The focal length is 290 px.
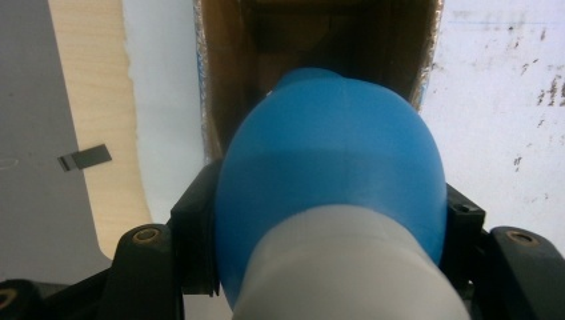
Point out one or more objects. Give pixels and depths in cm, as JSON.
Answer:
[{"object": "blue bulb", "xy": [329, 180], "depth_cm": 6.8}]

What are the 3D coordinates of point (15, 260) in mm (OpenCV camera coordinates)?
(-1106, 415, 1189)

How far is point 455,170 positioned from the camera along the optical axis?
31.7cm

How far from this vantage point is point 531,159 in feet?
1.022

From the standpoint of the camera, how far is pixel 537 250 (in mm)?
66

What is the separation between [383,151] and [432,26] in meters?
0.084

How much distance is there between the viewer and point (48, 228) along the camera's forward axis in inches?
44.61

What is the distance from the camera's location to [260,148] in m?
0.072

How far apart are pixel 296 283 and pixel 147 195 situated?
0.344m

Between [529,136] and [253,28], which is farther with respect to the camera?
[529,136]

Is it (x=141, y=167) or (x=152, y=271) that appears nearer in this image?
(x=152, y=271)

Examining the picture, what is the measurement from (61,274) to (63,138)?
2.006 feet

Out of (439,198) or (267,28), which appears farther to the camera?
(267,28)

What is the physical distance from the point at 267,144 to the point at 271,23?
23.7cm

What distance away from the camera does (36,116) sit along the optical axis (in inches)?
38.97

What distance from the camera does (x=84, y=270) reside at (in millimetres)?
1197

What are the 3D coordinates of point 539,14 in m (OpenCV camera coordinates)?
(0.239, -0.136, 0.269)

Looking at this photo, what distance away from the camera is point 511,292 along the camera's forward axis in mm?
59
